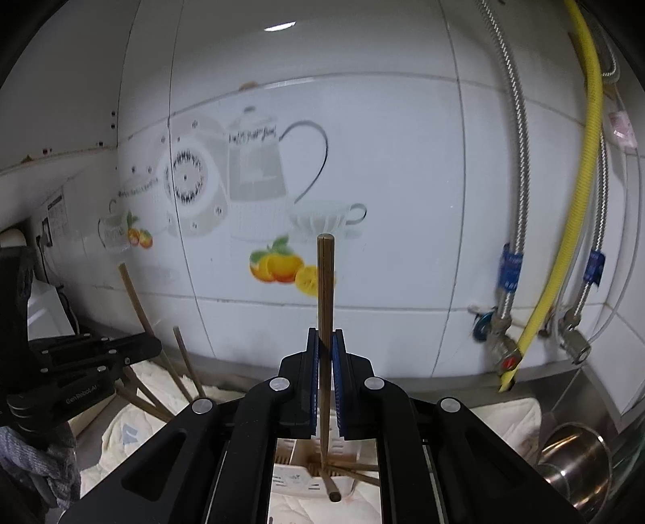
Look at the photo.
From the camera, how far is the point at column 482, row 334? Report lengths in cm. I'd say 25cm.
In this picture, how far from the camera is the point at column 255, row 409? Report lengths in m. It's roughly 0.07m from the lens.
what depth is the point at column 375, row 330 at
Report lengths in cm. The depth is 28cm.
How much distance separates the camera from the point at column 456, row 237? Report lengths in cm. 22cm.
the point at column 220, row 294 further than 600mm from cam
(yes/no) no
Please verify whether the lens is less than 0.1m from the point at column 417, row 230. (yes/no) no
